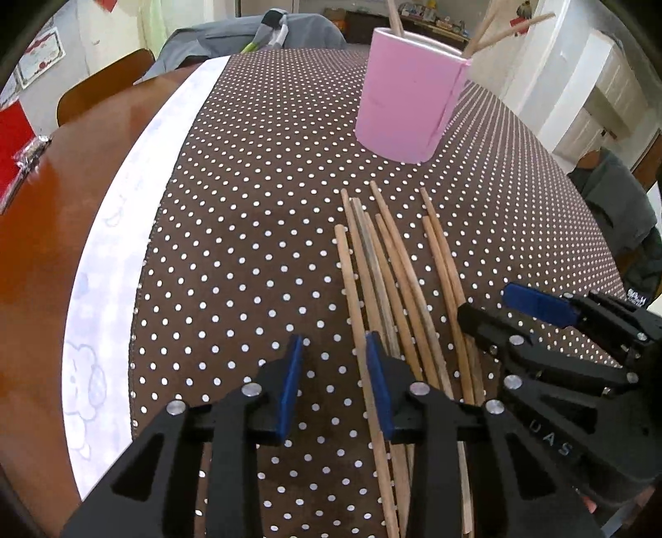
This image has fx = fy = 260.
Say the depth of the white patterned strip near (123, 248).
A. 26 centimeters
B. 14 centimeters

B.

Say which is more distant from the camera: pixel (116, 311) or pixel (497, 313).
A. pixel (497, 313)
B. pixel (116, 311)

A.

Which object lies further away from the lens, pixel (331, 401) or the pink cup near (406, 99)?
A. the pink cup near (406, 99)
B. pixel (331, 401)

A.

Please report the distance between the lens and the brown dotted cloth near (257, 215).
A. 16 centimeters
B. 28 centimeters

A.

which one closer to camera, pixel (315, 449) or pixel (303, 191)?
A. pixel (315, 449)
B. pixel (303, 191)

A.

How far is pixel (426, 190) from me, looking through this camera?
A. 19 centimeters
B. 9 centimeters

A.

